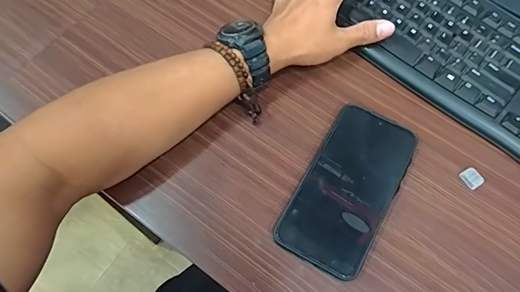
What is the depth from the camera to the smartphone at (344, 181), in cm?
34.6
